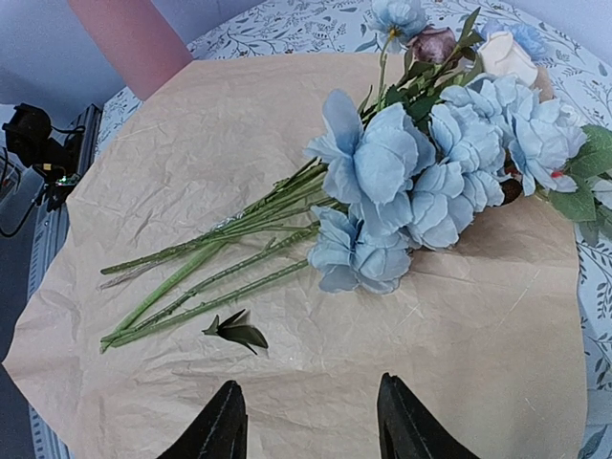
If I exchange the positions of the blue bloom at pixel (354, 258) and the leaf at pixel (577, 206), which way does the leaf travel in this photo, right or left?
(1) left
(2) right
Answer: 1
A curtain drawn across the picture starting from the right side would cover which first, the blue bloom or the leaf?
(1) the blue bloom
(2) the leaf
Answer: 2
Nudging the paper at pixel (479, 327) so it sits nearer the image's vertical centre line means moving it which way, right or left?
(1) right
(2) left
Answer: 2
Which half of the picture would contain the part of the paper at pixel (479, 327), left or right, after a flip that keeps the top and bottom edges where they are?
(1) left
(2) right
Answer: 1
